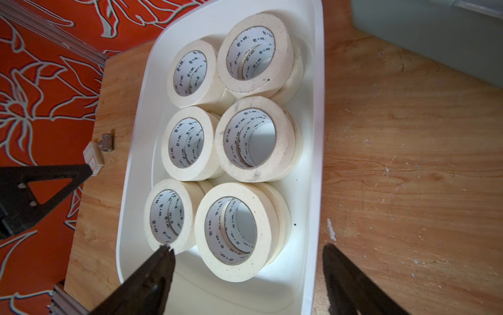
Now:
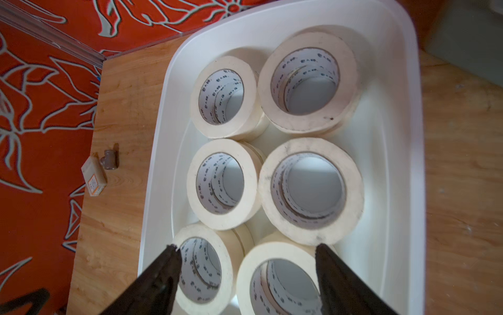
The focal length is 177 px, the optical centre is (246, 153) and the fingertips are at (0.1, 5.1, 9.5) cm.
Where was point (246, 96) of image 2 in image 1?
[208, 70]
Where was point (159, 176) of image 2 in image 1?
[140, 144]
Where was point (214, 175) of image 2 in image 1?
[188, 144]
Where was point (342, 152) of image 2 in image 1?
[275, 104]
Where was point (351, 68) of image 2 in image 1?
[283, 39]
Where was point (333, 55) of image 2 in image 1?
[271, 30]
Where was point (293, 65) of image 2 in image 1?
[248, 44]
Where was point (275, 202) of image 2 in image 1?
[226, 152]
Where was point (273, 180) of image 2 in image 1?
[226, 135]
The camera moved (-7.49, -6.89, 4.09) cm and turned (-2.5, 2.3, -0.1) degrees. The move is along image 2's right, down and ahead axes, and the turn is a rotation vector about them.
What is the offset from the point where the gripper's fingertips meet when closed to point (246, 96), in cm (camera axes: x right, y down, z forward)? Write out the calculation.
In image 1: (208, 70)
Lens distortion: small
Corrected for the turn = (208, 70) rotated by (2.5, -2.3, 0.1) degrees = (200, 59)
Parallax in x = 200 - 246 = -46 px
Pixels from centre = 200 - 246 = -46 px
Depth = (focal length * move right - pixels from centre * move ahead) / parallax = (177 * (-7.49) - (-46) * 4.09) / (-46) = (-1325.73 - (-188.14)) / (-46) = -1137.59 / (-46) = 24.7 cm
Right of the camera ≈ 0.0 cm
Down from the camera ≈ -7.4 cm
From the fingertips = (right, down, depth) - fingertips = (0.0, -7.4, 24.7) - (0.1, 5.1, 9.5) = (-0.1, -12.5, 15.2) cm
Between the fingers? no
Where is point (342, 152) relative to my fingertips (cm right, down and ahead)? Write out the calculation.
In image 1: (275, 104)
Lens distortion: small
Corrected for the turn = (275, 104) rotated by (2.5, -2.3, 0.1) degrees = (268, 96)
Parallax in x = 268 - 342 = -74 px
Pixels from centre = 268 - 246 = 22 px
Depth = (focal length * move right - pixels from centre * move ahead) / parallax = (177 * (-7.49) - 22 * 4.09) / (-74) = (-1325.73 - 89.98) / (-74) = -1415.71 / (-74) = 19.1 cm
Right of the camera = (x - centre x) * depth / focal length = (342 - 246) * 19.1 / 177 = 10.4 cm
Down from the camera = (y - centre y) * depth / focal length = (152 - 153) * 19.1 / 177 = -0.1 cm
From the fingertips = (right, down, depth) - fingertips = (10.4, -0.1, 19.1) - (0.1, 5.1, 9.5) = (10.3, -5.2, 9.6) cm
Between the fingers? no
